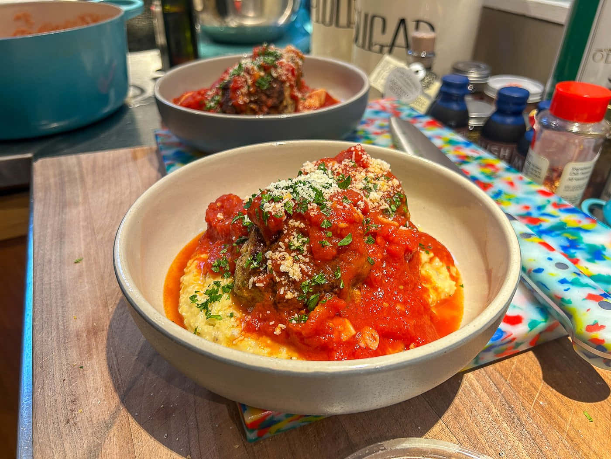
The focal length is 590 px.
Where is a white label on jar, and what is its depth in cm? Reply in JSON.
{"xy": [574, 180], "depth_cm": 50.5}
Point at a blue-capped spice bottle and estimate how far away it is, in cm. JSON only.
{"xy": [505, 123], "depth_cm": 58.7}
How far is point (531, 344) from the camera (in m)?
0.380
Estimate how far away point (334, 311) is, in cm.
33.7
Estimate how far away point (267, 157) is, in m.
0.474
